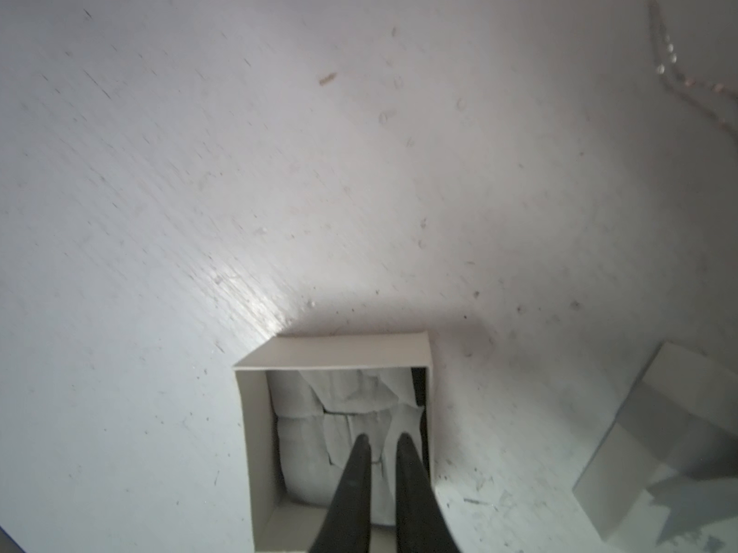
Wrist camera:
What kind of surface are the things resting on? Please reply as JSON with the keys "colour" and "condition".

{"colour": "whitish", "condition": "scuffed and marked"}

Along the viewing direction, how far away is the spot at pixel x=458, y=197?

12.7 centimeters

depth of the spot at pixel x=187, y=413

15.6 centimeters

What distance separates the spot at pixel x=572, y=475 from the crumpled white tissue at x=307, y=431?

12.0 centimeters

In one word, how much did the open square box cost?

Unknown

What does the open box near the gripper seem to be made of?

It seems to be made of thin card or cardboard.

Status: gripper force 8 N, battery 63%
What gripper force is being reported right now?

The reported gripper force is 8 N.

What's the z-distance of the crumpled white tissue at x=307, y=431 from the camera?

14.3 centimeters

